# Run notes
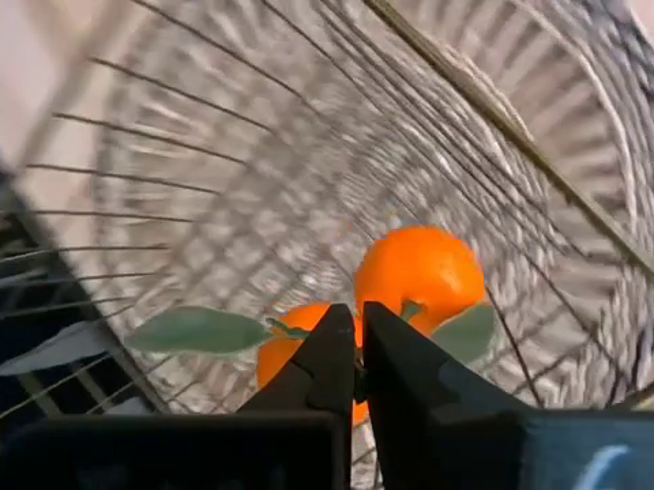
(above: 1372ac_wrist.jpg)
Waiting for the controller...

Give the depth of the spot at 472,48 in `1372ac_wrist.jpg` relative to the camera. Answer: Roughly 24.2 centimeters.
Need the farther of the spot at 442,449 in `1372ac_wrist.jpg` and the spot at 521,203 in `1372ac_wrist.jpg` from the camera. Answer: The spot at 521,203 in `1372ac_wrist.jpg`.
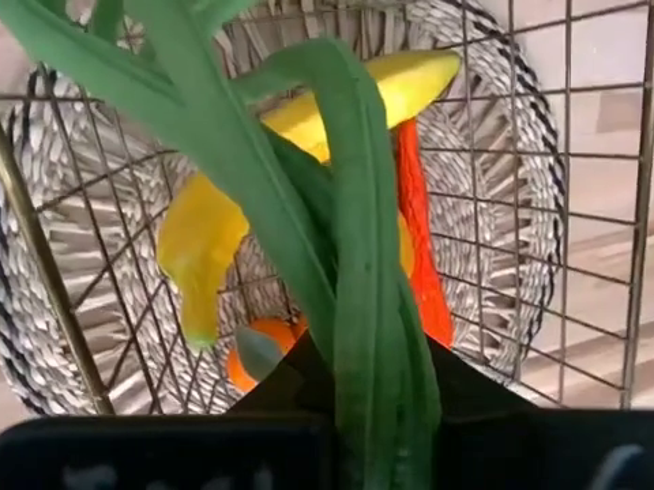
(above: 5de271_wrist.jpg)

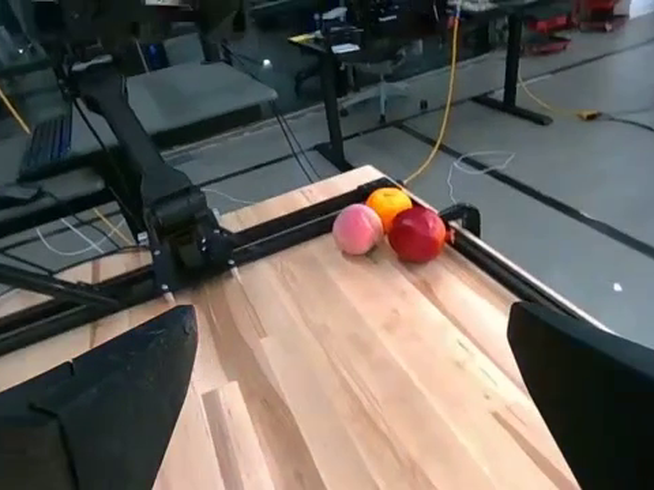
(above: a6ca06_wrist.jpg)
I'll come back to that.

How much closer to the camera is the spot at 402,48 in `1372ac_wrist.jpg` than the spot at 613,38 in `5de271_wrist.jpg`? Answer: 6.2 centimeters.
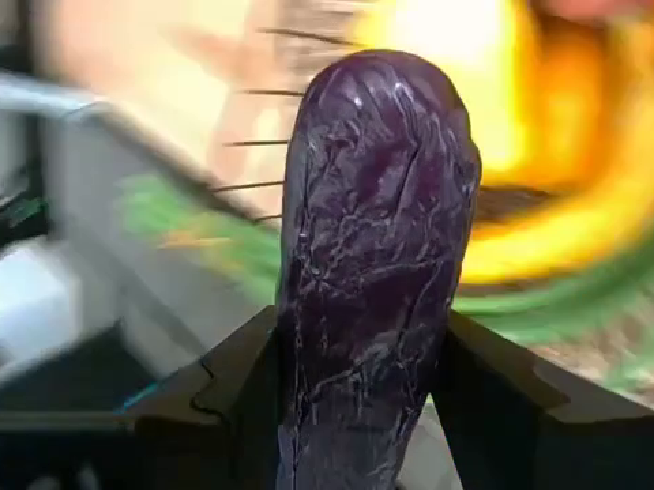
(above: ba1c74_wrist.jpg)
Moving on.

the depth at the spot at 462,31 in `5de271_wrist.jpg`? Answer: Roughly 27.1 centimeters.
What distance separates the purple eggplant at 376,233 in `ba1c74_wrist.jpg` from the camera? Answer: Roughly 7.8 centimeters.
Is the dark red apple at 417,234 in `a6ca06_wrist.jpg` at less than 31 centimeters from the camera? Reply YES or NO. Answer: NO.
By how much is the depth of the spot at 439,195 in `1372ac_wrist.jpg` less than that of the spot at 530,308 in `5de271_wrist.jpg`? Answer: 9.6 centimeters.
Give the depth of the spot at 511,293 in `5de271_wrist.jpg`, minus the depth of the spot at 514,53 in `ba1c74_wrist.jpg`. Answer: 16.2 centimeters.
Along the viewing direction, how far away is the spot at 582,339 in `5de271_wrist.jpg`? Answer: Roughly 39.6 centimeters.
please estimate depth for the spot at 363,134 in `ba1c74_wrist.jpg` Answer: Roughly 7.3 centimeters.
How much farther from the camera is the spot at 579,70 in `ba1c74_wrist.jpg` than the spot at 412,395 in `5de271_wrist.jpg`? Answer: 12.4 centimeters.
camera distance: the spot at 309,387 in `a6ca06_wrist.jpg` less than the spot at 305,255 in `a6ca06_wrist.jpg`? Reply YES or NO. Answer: YES.
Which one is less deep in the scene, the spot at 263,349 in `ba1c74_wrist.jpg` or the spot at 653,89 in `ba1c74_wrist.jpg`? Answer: The spot at 263,349 in `ba1c74_wrist.jpg`.
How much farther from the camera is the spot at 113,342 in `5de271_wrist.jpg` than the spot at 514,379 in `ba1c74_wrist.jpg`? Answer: 18.7 centimeters.
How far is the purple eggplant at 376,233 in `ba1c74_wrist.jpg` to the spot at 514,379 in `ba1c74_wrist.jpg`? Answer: Roughly 3.2 centimeters.
